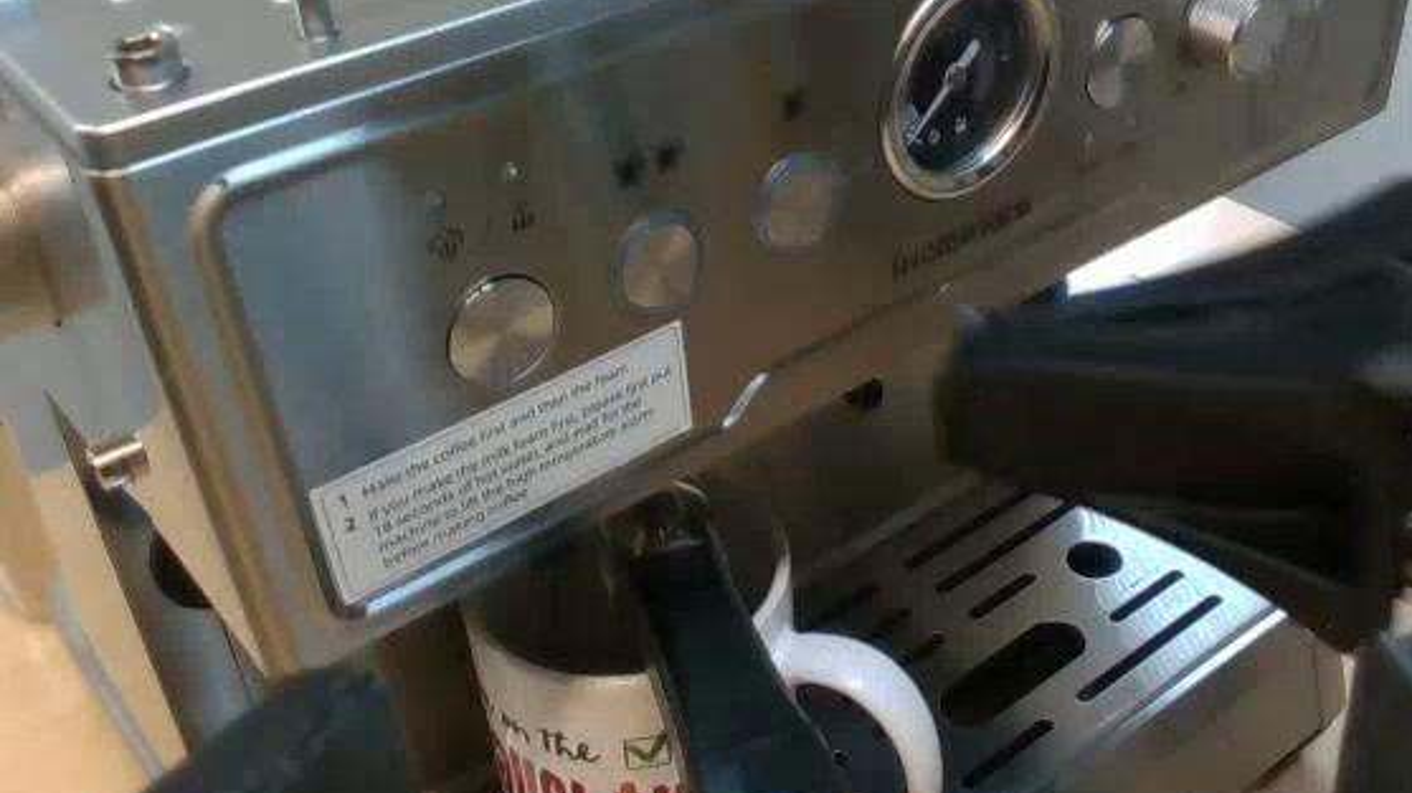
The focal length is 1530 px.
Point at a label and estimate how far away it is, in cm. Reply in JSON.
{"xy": [419, 505], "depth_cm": 24.8}
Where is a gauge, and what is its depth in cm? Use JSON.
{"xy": [977, 57], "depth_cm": 28.9}
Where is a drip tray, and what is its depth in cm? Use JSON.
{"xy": [1111, 687], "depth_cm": 46.9}
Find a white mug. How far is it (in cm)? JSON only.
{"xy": [589, 776], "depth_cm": 36.6}
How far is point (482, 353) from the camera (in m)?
0.241
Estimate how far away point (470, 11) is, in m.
0.215
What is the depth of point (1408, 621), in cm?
19.8
